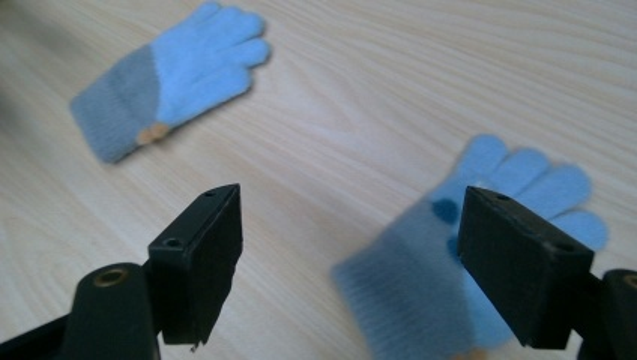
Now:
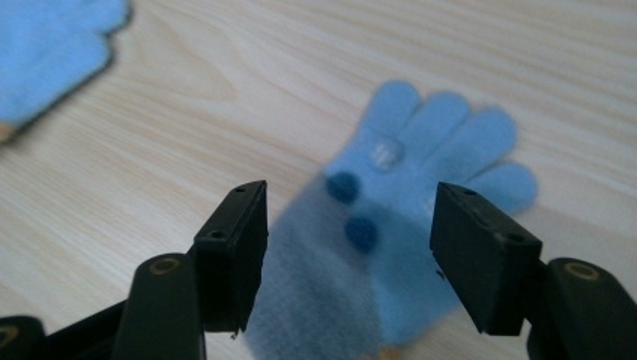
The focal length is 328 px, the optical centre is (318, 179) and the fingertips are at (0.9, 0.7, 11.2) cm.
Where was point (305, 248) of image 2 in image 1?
[410, 256]
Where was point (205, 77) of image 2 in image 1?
[326, 110]
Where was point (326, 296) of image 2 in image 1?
[427, 300]
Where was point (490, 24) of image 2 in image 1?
[566, 101]
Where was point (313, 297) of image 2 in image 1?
[413, 299]
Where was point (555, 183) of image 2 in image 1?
[622, 233]
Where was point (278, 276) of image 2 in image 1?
[384, 278]
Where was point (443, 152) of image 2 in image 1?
[529, 194]
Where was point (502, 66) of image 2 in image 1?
[577, 134]
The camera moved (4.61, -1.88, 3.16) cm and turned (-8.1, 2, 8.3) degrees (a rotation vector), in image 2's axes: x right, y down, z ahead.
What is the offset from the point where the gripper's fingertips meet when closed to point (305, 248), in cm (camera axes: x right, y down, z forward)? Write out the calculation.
Match in image 1: (410, 256)
Lens distortion: small
Corrected for the turn = (410, 256) rotated by (8.1, -2, -8.3) degrees = (403, 195)
Disparity in x = 403 - 305 = 98 px
Pixels from centre = 403 - 318 = 85 px
Depth = (focal length · move right - pixels from centre · move ahead) / disparity = (328 · 4.61 - 85 · 3.16) / 98 = (1512.08 - 268.6) / 98 = 1243.48 / 98 = 12.7 cm
Right of the camera = (x - centre x) · depth / focal length = (305 - 318) · 12.7 / 328 = -0.5 cm
Down from the camera = (y - centre y) · depth / focal length = (248 - 179) · 12.7 / 328 = 2.7 cm
Offset = (right, down, depth) - fingertips = (-0.5, 2.7, 12.7) - (0.9, 0.7, 11.2) = (-1.4, 2.0, 1.5) cm
If I closed now, would that point be between the fingertips? no
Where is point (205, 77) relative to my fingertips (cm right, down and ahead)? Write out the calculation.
Match in image 1: (326, 110)
Lens distortion: small
Corrected for the turn = (326, 110) rotated by (8.1, -2, -8.3) degrees = (301, 60)
Disparity in x = 301 - 205 = 96 px
Pixels from centre = 301 - 318 = -17 px
Depth = (focal length · move right - pixels from centre · move ahead) / disparity = (328 · 4.61 - (-17) · 3.16) / 96 = (1512.08 - (-53.72)) / 96 = 1565.8 / 96 = 16.3 cm
Right of the camera = (x - centre x) · depth / focal length = (205 - 318) · 16.3 / 328 = -5.6 cm
Down from the camera = (y - centre y) · depth / focal length = (77 - 179) · 16.3 / 328 = -5.1 cm
Offset = (right, down, depth) - fingertips = (-5.6, -5.1, 16.3) - (0.9, 0.7, 11.2) = (-6.5, -5.8, 5.1) cm
If I closed now, would that point be between the fingertips? no
